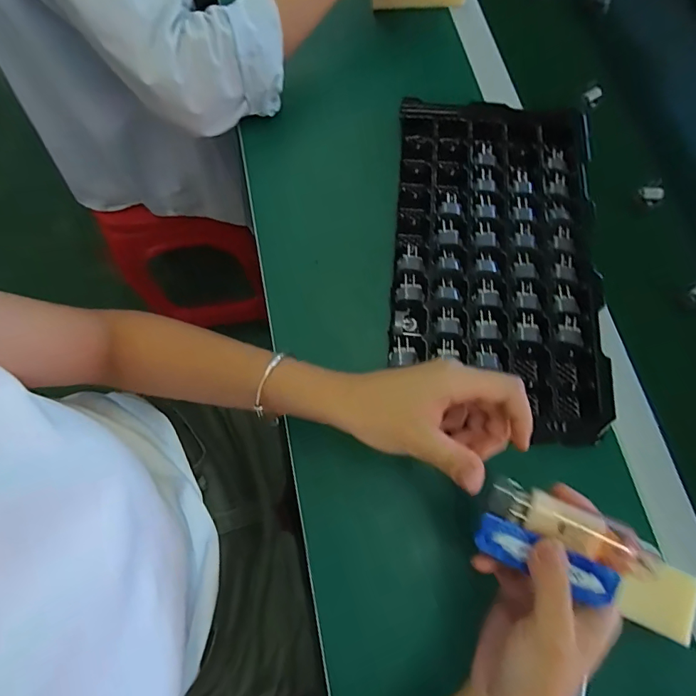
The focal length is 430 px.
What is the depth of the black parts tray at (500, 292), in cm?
43.5
